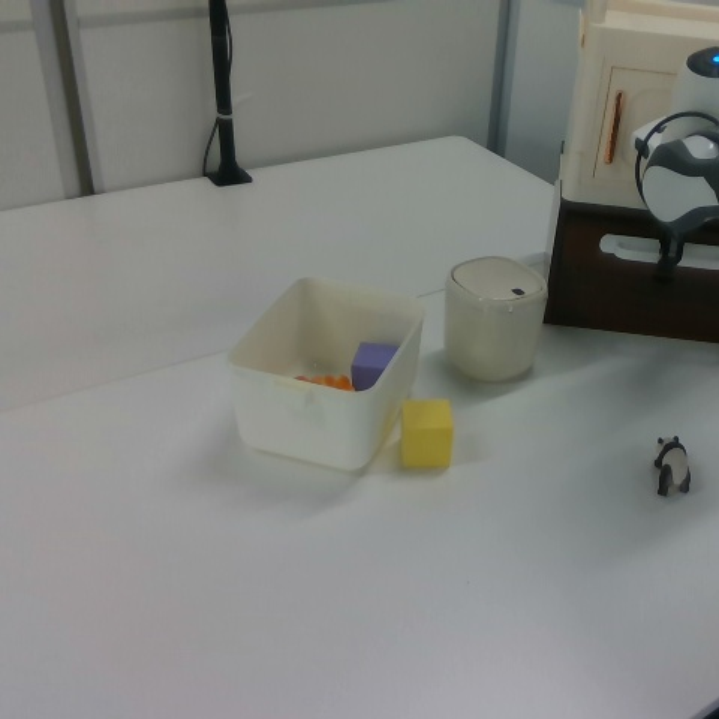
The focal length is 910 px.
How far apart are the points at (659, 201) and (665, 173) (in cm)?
3.4
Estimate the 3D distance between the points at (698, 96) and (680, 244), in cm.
27.3
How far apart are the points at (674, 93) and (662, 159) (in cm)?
11.4
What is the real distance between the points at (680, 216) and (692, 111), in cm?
13.7
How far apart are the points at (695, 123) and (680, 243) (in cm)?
23.5
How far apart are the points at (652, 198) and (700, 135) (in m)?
0.086
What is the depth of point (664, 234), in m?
1.256
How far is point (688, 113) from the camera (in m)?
1.056
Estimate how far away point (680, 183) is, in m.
0.981
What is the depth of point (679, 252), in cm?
122.1
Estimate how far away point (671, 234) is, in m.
1.221
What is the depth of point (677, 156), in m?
0.986
